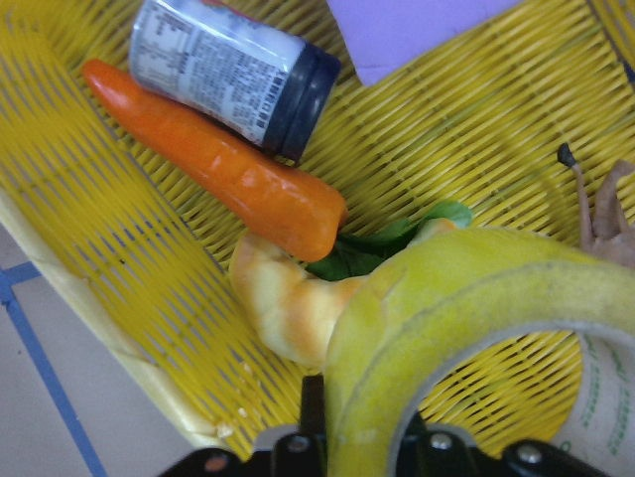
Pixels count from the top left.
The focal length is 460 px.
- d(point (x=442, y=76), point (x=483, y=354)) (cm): 15
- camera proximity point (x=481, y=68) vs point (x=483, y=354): point (x=481, y=68)
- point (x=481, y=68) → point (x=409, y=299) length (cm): 15
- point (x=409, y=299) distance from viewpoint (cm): 12
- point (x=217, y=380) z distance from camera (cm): 22
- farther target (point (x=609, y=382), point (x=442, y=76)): point (x=442, y=76)
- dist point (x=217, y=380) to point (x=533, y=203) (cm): 18
